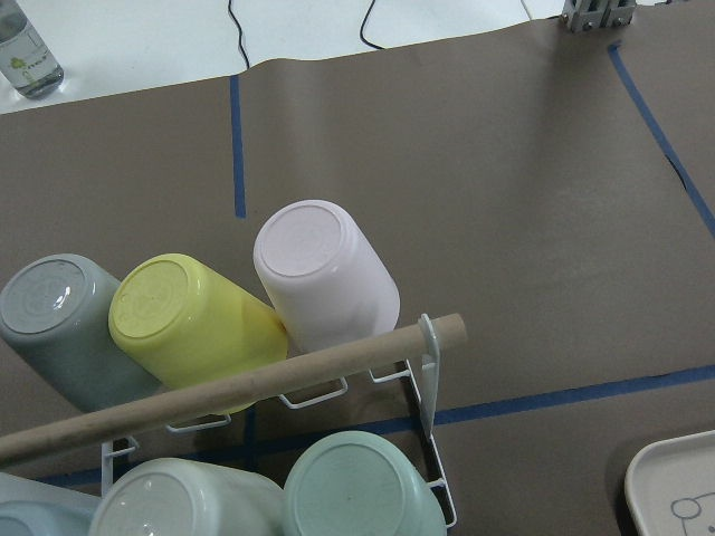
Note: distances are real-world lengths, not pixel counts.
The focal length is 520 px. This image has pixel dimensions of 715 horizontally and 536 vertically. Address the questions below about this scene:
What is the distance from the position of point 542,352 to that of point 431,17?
1.860 feet

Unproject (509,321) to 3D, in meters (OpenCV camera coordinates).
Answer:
(0.119, 0.039, 0.408)

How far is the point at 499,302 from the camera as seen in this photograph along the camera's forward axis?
1.368ft

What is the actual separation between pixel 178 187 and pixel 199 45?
0.37 metres

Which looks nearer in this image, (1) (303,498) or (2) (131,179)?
(1) (303,498)

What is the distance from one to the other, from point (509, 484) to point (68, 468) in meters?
0.32

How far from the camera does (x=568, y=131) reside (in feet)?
1.63

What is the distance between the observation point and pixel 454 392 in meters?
0.39

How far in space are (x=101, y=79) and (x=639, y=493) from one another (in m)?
0.81

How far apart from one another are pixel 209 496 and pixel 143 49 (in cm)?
74.9

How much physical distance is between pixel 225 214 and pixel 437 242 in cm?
19.7

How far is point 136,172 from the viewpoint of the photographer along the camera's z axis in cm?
51.6

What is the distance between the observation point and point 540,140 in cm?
49.4

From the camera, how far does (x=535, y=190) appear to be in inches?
18.36

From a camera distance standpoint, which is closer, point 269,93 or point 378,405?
point 378,405

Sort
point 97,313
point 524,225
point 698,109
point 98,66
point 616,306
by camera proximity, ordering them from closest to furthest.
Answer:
point 97,313 → point 616,306 → point 524,225 → point 698,109 → point 98,66

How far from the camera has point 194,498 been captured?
21.1cm

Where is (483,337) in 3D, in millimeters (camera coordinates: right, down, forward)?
(97, 52, 404)

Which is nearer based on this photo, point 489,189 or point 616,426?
point 616,426

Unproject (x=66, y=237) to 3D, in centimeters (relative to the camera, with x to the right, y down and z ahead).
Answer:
(-27.2, -3.1, 48.4)

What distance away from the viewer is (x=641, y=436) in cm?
35.9

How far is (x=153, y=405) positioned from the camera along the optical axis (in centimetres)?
21.7

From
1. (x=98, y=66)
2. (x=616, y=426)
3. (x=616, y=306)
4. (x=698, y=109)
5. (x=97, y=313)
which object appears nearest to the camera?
(x=97, y=313)
